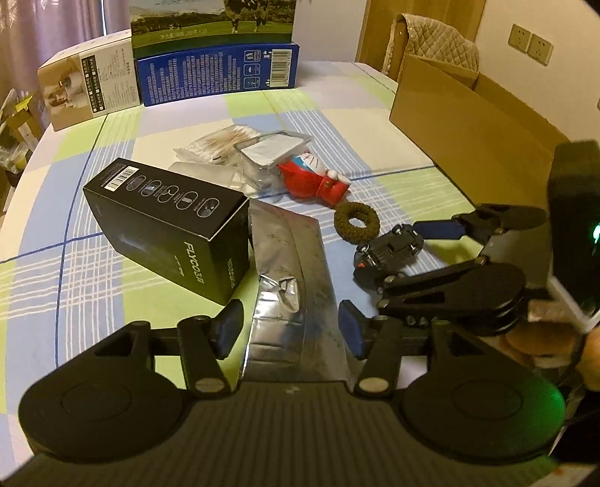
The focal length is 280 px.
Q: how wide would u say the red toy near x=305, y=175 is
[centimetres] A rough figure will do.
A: 4 centimetres
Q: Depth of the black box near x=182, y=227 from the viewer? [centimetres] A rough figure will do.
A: 15 centimetres
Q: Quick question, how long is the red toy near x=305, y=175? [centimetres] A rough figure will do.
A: 7 centimetres
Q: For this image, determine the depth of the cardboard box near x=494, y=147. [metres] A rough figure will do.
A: 0.26 metres
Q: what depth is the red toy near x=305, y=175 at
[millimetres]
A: 264 millimetres
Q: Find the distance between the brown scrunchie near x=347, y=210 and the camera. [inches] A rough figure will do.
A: 11 inches
